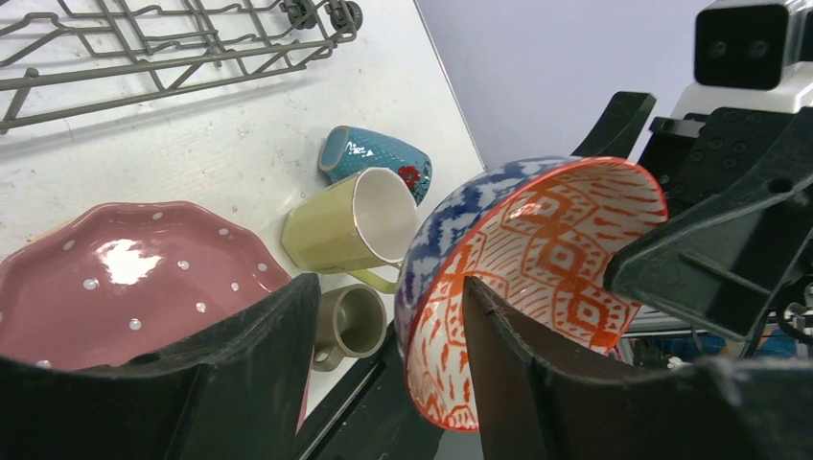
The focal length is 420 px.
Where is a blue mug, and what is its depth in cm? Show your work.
Pixel: (357, 149)
Endpoints: (322, 149), (431, 176)
Size in pixels = sqrt((431 - 322)**2 + (176 - 149)**2) = 112 px
True size ~ 11.9 cm
Depth = focal length * true size / size in pixels = 420 * 11.9 / 112 = 44.6 cm
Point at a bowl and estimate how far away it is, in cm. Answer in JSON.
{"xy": [529, 229], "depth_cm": 18.8}
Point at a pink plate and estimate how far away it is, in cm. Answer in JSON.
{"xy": [148, 270], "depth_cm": 25.8}
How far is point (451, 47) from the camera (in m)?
0.756
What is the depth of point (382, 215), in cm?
36.3
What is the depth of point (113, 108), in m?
0.302
